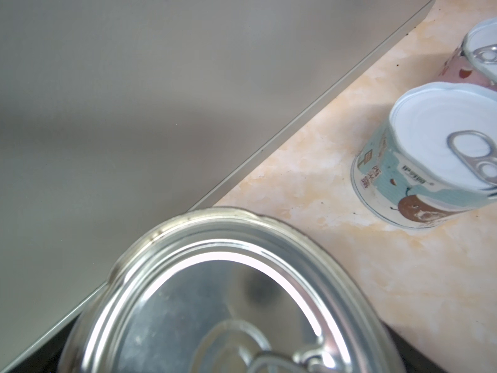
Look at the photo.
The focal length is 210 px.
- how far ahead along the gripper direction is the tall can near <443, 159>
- 1.8 in
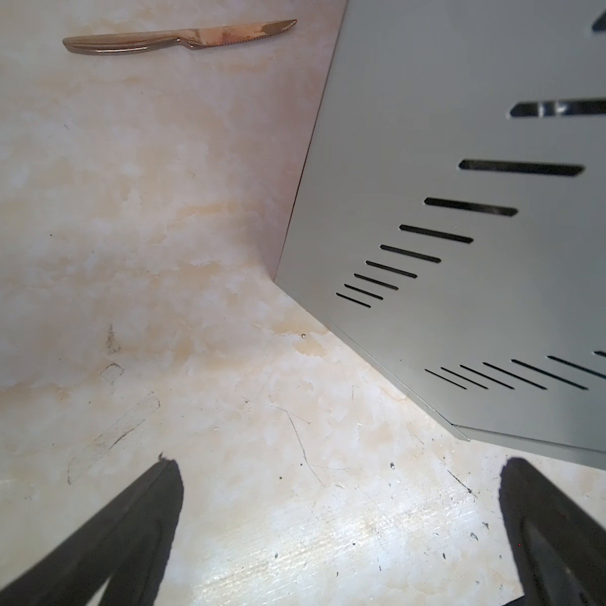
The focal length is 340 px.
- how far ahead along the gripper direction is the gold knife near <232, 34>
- 13.7 in
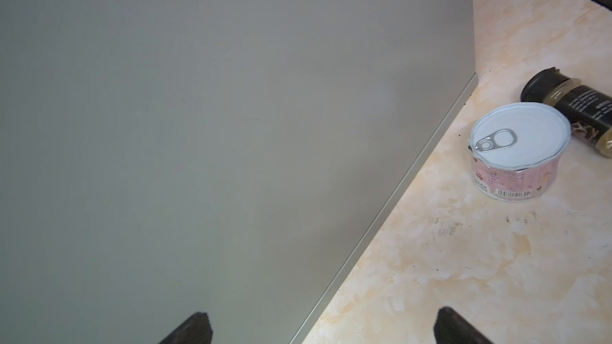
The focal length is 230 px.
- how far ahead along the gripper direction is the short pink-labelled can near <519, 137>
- 6.1 in
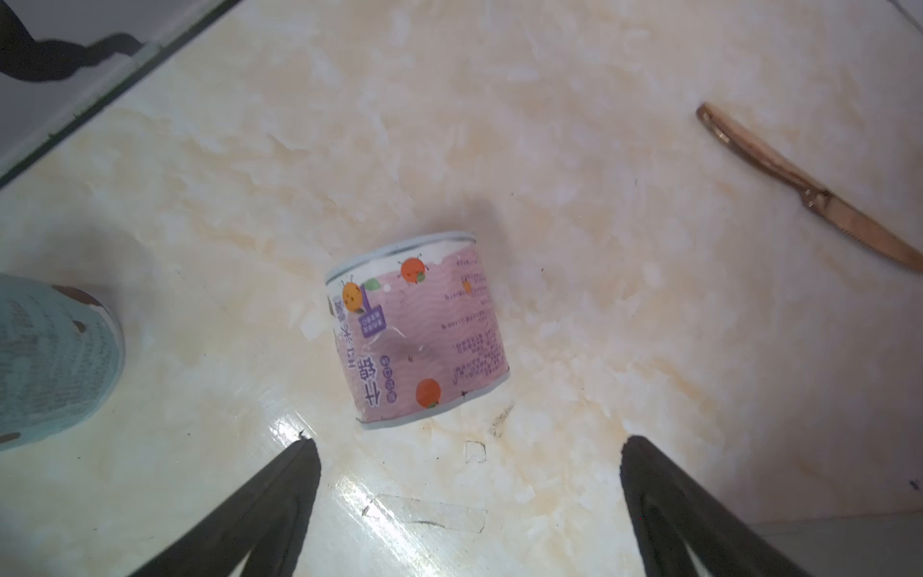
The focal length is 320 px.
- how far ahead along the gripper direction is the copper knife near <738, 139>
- 7.3 in
